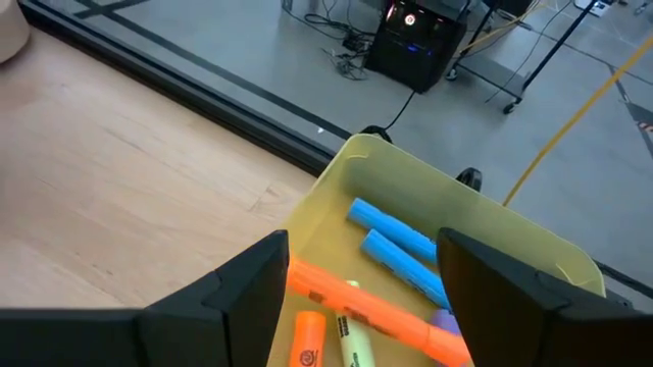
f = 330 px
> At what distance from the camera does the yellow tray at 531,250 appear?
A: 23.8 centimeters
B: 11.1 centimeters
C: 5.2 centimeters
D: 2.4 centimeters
A
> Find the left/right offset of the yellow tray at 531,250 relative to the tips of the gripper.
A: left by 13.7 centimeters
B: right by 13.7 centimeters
B
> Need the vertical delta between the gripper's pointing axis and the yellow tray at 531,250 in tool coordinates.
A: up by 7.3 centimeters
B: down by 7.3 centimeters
B
